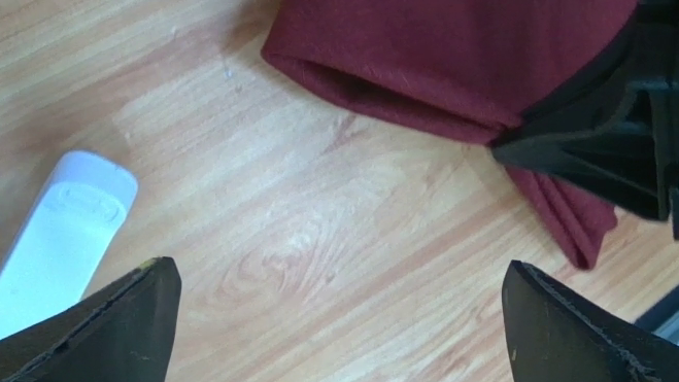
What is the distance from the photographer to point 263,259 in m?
0.300

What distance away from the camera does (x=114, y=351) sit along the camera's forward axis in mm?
107

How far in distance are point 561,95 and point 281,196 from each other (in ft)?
0.413

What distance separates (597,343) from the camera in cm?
9.5

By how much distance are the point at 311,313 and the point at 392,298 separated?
1.72 inches

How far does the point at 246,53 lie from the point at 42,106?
0.082m

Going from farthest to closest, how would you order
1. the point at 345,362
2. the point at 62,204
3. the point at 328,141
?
the point at 345,362
the point at 328,141
the point at 62,204

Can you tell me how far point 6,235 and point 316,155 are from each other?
0.130m

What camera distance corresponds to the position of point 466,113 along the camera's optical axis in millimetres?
305

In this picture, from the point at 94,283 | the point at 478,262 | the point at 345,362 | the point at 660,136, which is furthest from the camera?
the point at 478,262

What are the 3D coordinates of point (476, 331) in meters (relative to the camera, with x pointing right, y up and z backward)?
(0.074, -0.076, -0.362)

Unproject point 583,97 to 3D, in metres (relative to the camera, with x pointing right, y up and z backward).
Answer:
(0.094, 0.036, -0.256)

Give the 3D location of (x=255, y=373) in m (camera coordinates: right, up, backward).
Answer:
(-0.039, -0.084, -0.309)

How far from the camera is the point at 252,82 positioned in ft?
0.930

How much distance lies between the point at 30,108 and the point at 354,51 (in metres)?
0.131

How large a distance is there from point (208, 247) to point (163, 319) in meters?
0.152

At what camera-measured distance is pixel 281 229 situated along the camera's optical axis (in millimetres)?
301

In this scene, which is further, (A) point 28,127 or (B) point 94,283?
(B) point 94,283

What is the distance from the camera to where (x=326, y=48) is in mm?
278

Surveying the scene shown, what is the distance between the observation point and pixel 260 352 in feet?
1.009

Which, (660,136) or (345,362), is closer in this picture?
(660,136)

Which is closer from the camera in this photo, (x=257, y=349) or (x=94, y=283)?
(x=94, y=283)

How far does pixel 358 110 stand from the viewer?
0.970ft
